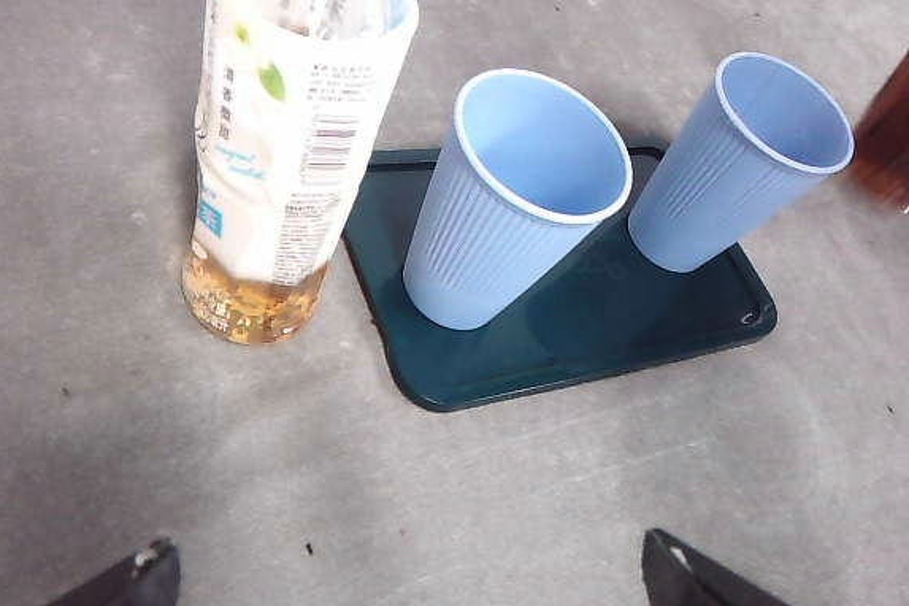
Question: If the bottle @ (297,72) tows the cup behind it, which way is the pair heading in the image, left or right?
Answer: left

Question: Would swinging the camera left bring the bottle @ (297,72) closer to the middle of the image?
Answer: yes

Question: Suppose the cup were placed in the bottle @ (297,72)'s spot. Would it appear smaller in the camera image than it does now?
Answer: no

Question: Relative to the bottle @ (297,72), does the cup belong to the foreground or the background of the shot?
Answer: the background

